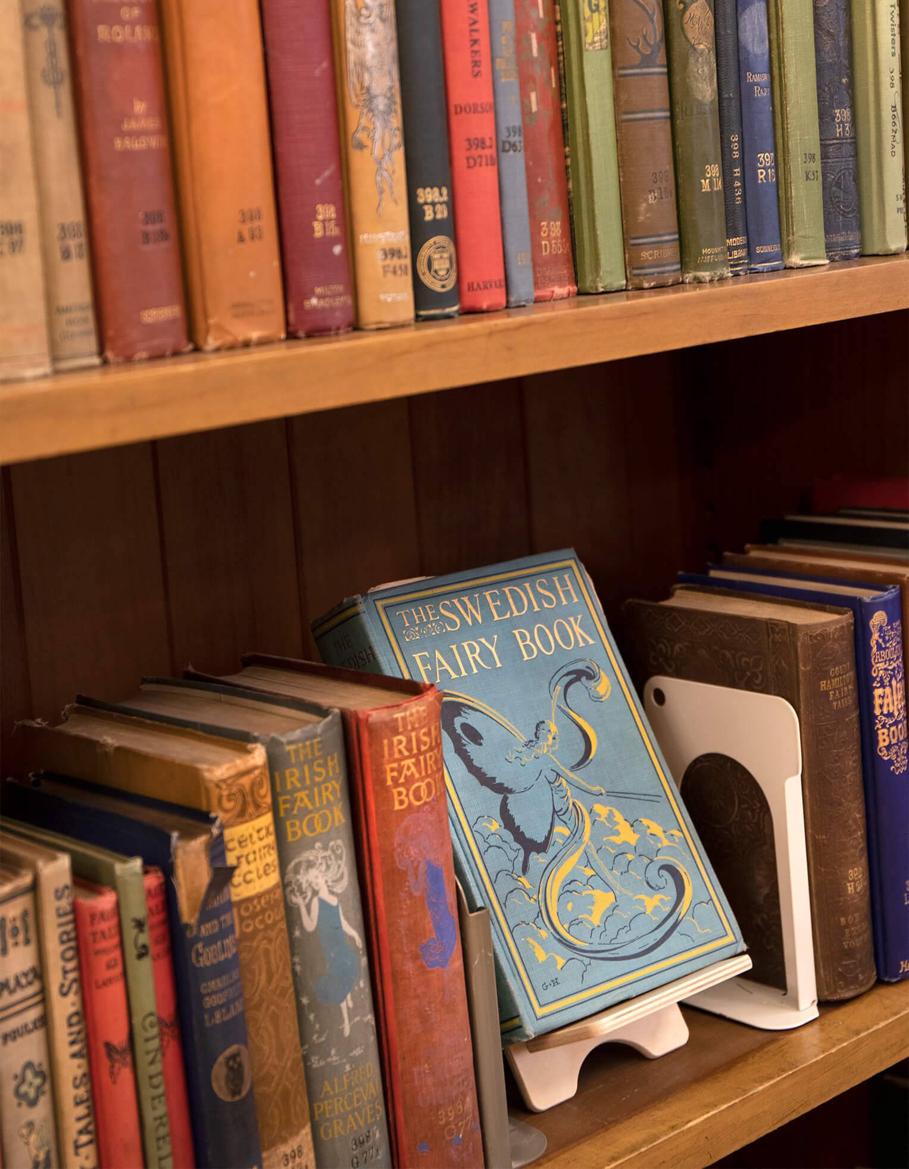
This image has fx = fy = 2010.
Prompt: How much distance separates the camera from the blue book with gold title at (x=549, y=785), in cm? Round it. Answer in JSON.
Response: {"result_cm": 96}

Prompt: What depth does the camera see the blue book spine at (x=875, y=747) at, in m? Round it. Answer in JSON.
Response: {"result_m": 0.99}

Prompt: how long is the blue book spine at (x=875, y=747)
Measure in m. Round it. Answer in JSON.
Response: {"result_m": 0.20}

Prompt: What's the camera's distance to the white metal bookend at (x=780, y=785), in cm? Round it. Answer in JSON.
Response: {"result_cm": 98}

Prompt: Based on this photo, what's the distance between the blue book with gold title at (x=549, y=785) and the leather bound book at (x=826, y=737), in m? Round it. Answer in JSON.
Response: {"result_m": 0.14}

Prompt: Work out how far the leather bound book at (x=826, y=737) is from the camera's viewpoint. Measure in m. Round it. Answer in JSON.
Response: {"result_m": 0.98}

